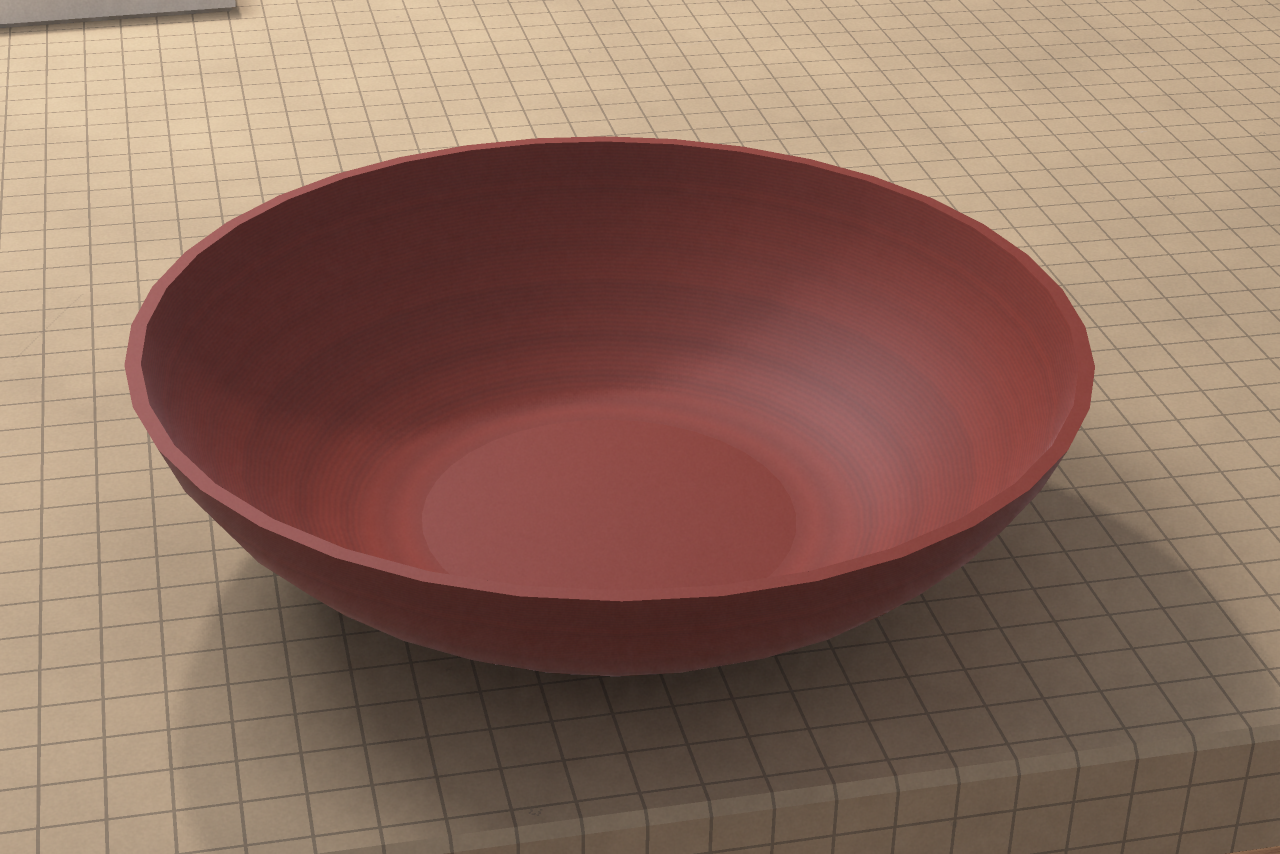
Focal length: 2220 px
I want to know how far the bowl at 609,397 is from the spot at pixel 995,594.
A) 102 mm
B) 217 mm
A
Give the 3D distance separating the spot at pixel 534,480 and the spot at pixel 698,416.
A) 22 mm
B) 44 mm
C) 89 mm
B
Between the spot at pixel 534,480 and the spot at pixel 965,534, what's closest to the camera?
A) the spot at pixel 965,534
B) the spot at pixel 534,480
A
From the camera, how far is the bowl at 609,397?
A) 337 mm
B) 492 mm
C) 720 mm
B
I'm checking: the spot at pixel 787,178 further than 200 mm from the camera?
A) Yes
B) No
A
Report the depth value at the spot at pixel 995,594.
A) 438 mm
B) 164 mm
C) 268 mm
A
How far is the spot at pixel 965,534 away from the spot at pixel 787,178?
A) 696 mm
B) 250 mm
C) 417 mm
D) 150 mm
D
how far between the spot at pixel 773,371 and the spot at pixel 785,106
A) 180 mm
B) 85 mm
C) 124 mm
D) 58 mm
A
